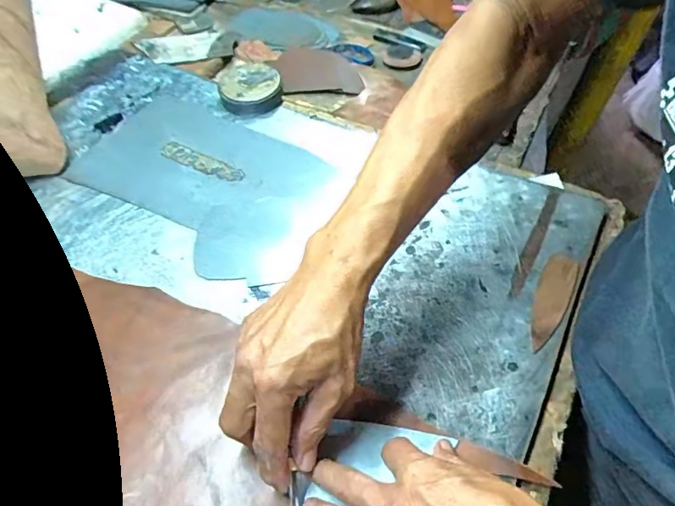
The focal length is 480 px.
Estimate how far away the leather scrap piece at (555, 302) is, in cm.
40.9
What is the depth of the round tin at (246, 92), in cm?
59.8
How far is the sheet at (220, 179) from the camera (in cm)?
52.7
